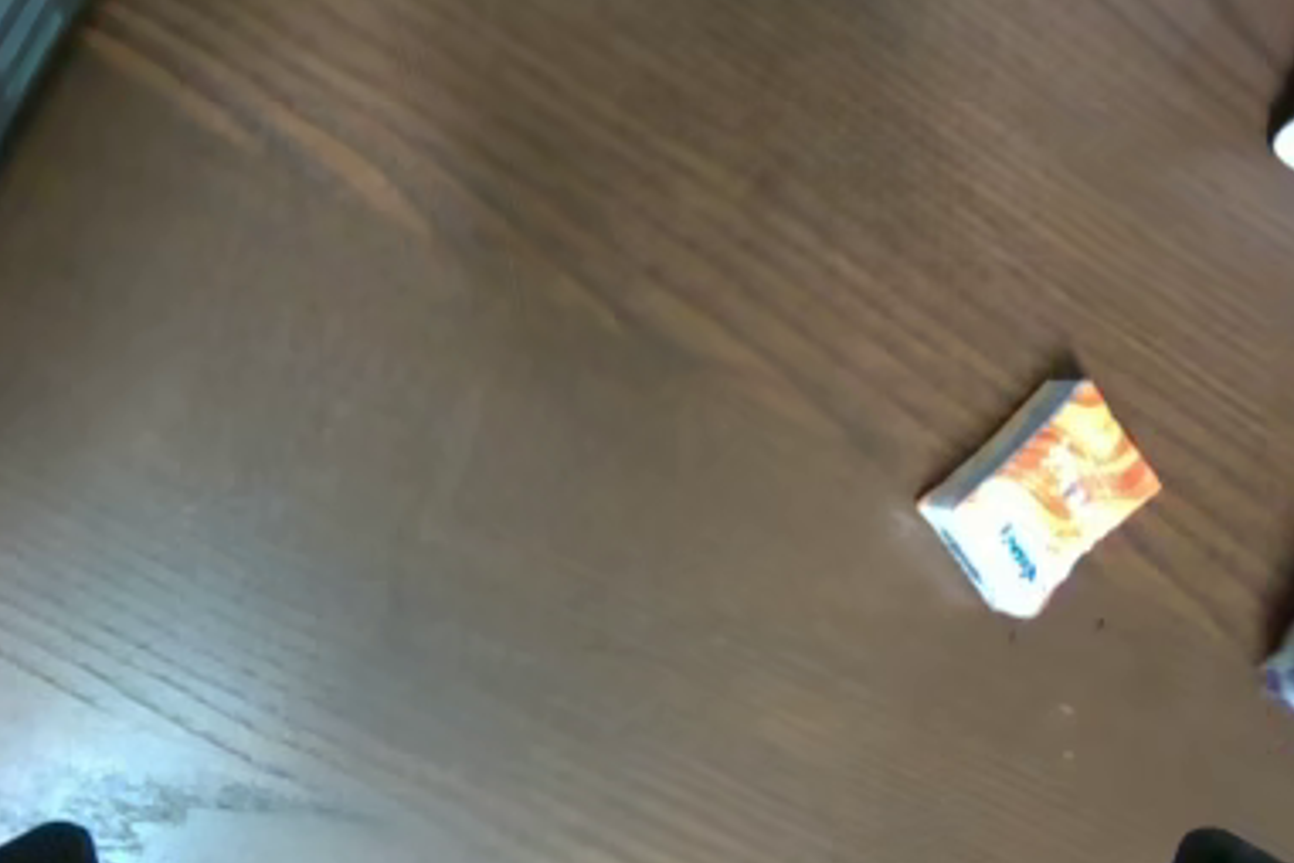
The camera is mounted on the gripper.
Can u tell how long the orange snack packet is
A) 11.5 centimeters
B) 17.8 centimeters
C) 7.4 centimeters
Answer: C
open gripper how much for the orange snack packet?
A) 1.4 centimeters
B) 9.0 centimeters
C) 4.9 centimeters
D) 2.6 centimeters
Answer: C
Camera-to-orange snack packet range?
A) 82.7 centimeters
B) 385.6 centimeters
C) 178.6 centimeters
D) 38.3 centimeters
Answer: D
